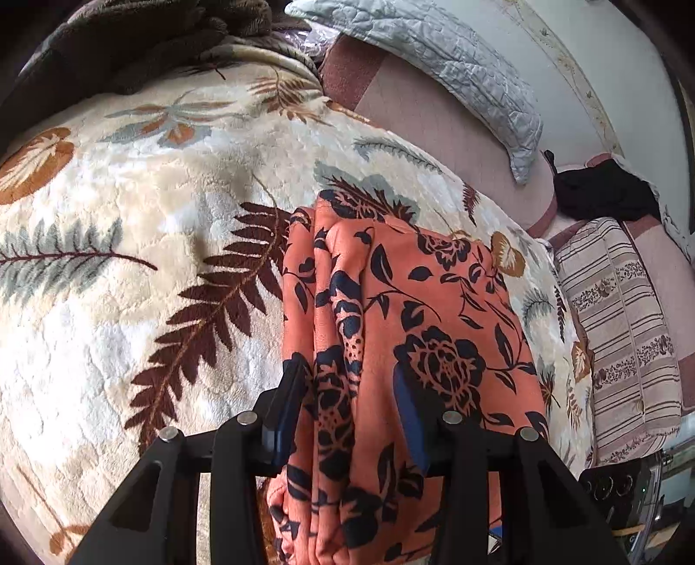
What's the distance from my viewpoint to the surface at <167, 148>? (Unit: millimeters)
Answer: 163mm
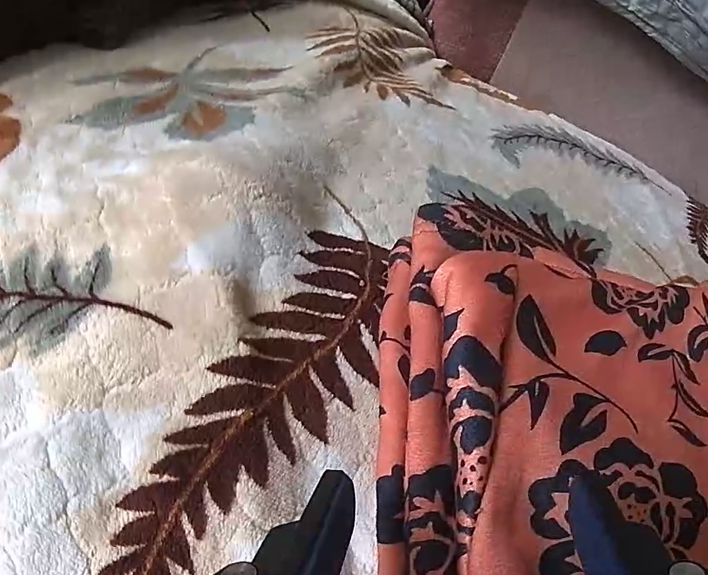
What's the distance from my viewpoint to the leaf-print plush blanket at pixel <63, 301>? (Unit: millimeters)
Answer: 173mm
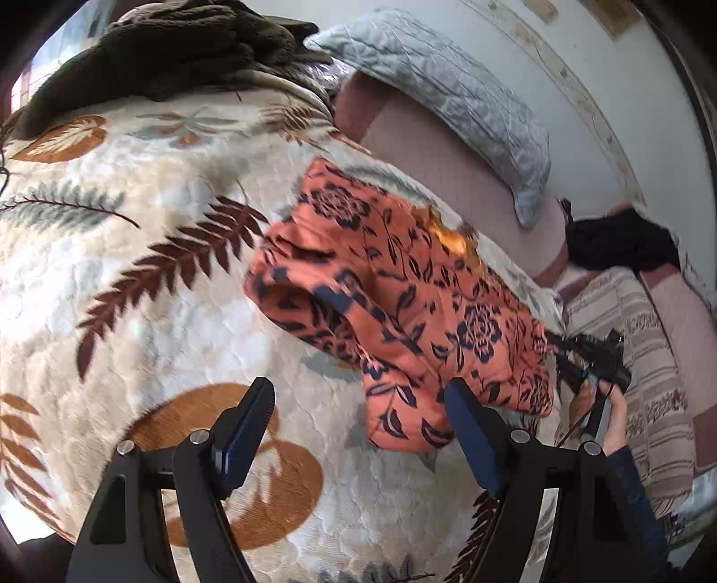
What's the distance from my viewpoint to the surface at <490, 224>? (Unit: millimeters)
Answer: 600mm
